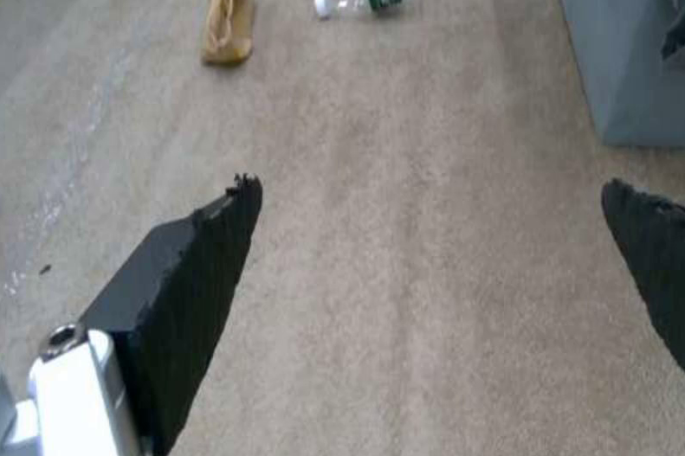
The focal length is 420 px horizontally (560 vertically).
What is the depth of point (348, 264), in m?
0.473
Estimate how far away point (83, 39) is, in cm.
72.5
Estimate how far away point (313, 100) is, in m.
0.620
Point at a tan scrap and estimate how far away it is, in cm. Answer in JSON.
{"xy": [229, 11], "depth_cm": 68.8}
